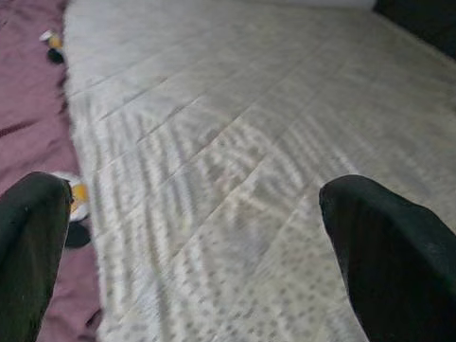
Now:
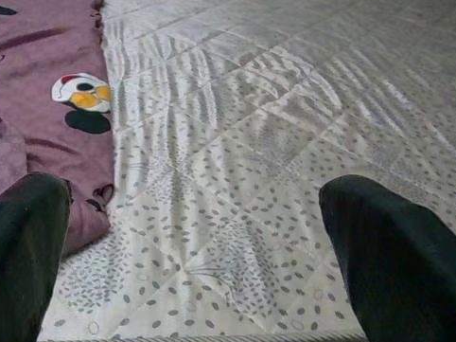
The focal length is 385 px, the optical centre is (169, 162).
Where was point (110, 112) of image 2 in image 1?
[88, 216]
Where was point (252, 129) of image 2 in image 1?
[225, 220]
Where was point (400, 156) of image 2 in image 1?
hidden
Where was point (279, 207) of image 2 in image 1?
[259, 310]
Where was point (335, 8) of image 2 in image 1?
[285, 67]
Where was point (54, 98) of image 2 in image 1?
hidden
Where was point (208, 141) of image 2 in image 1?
[186, 240]
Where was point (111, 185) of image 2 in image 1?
[99, 309]
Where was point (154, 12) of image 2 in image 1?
[118, 85]
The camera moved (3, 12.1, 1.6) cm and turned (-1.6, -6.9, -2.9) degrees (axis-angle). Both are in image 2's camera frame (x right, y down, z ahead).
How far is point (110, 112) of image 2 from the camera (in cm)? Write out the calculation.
In image 1: (88, 216)
Lens distortion: small
Corrected for the turn = (88, 216) rotated by (1.6, 6.9, 2.9) degrees = (133, 201)
Shift in y = 201 - 112 = 89 px
Pixels from centre = 201 - 162 = 39 px
Depth = (focal length · move down - pixels from centre · move ahead) / shift = (385 · 12.1 - 39 · 1.6) / 89 = (4658.5 - 62.4) / 89 = 4596.1 / 89 = 51.6 cm
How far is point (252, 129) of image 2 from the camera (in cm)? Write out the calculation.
In image 1: (225, 220)
Lens distortion: small
Corrected for the turn = (225, 220) rotated by (1.6, 6.9, 2.9) degrees = (270, 214)
Shift in y = 214 - 129 = 85 px
Pixels from centre = 214 - 162 = 52 px
Depth = (focal length · move down - pixels from centre · move ahead) / shift = (385 · 12.1 - 52 · 1.6) / 85 = (4658.5 - 83.2) / 85 = 4575.3 / 85 = 53.8 cm
